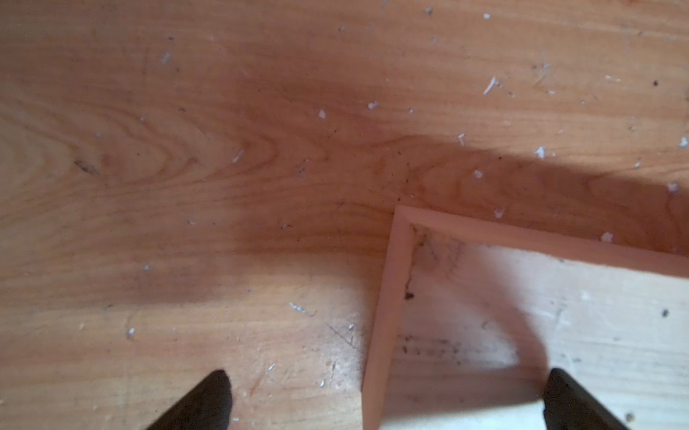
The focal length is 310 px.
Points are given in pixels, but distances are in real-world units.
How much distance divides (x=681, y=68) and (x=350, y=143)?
137mm

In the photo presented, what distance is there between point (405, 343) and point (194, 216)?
8.6cm

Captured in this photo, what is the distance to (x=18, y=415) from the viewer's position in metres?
0.14

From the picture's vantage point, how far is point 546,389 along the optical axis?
8.8cm

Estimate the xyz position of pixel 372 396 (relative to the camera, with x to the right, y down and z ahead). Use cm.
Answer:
(1.0, 5.8, 10.8)

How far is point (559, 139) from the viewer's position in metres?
0.11

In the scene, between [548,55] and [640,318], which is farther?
[548,55]

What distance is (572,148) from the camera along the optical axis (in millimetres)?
115

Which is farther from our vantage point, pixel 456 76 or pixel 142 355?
pixel 142 355

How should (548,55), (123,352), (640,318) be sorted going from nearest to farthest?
(640,318)
(548,55)
(123,352)

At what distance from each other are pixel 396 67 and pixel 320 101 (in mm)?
30

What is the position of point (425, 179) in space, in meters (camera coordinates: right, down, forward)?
(0.032, -0.013, 0.119)

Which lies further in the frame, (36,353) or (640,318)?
(36,353)

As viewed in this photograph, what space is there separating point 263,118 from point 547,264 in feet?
0.34

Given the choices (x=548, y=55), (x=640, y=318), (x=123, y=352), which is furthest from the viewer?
(x=123, y=352)

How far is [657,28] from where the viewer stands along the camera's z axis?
0.11 metres

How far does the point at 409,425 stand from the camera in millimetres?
92

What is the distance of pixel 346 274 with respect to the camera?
12.6cm

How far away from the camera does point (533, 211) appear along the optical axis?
12.0cm

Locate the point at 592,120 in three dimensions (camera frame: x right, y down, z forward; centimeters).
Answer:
(10.0, -3.6, 11.3)

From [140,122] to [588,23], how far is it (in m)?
0.17

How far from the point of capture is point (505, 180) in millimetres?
118

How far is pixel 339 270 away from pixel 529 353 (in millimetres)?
70
